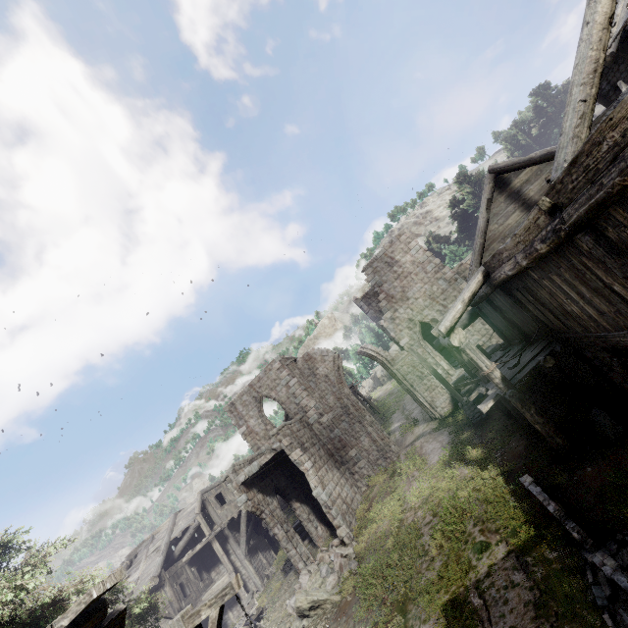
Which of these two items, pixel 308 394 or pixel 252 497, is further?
pixel 308 394

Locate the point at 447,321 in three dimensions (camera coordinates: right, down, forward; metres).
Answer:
(4.28, 0.24, 10.03)

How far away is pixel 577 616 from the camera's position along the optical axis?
556 cm

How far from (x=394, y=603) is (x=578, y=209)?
11.6 m

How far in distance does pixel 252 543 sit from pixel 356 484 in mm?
12871

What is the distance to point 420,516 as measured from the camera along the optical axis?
12.3 metres

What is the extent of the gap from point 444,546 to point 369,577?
131 inches

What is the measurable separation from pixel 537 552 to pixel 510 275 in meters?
6.69

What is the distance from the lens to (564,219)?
5.33 m

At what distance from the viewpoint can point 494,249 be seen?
14.2m

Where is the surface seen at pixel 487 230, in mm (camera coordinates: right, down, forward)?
(7890, -3822, 14305)

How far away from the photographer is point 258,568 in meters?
24.4

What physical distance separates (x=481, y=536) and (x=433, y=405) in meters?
11.6

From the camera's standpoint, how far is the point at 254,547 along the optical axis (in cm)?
2609

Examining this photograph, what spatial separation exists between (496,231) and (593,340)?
8.14m

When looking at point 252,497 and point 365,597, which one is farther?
point 252,497

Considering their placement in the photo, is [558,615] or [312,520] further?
[312,520]

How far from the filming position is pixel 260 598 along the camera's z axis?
20.6 m

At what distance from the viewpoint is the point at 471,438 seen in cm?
1460

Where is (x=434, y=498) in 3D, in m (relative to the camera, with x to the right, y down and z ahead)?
(4.80, 7.38, 12.53)

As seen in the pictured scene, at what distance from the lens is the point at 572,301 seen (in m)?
7.20

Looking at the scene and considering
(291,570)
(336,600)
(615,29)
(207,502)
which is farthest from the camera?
(207,502)

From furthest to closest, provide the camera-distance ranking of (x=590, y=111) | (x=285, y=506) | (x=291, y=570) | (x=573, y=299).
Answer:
(x=285, y=506), (x=291, y=570), (x=573, y=299), (x=590, y=111)
